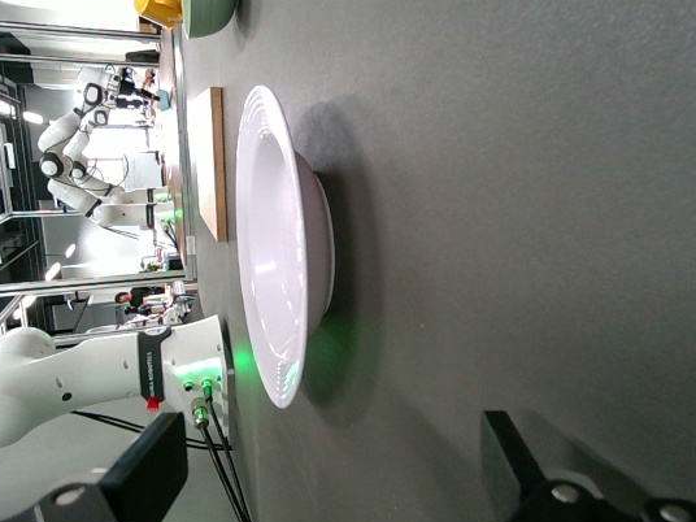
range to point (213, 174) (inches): 31.2
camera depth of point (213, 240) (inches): 39.0
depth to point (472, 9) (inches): 6.6
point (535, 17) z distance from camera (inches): 5.5
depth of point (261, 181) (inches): 15.8
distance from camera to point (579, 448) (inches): 5.4
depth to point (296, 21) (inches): 14.2
